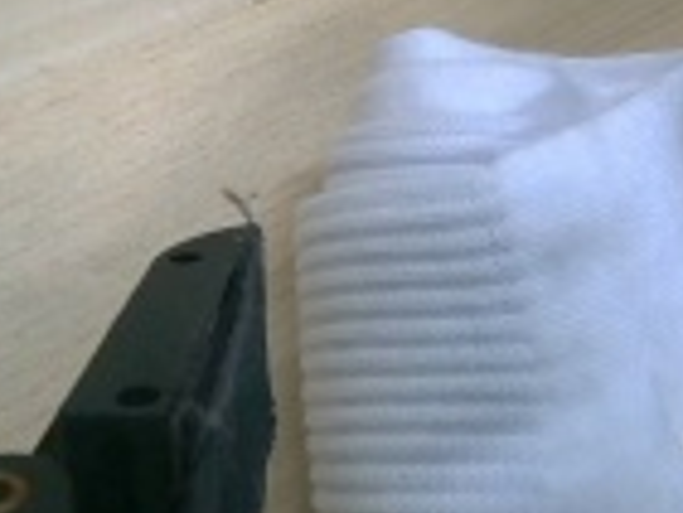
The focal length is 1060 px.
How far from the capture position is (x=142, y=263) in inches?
5.73

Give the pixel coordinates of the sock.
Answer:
(520, 399)

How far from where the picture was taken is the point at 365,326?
10.8 centimetres

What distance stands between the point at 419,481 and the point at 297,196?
0.067 meters

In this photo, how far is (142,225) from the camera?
0.483 ft

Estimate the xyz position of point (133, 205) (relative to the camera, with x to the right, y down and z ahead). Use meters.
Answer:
(-0.029, -0.007, 0.147)

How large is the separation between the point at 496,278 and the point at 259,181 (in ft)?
0.211

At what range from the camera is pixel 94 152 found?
14.8cm

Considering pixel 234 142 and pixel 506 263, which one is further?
pixel 234 142

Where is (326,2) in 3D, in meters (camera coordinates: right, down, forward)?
(-0.002, -0.042, 0.174)

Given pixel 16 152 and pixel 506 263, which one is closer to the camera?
pixel 506 263

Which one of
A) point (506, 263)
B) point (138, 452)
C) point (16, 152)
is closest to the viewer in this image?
point (138, 452)

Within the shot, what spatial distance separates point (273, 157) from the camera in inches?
6.28

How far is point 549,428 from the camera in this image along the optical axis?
10.2cm

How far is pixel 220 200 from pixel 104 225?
0.017 metres

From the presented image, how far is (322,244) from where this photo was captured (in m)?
0.115

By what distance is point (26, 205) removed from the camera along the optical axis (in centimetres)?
14.1
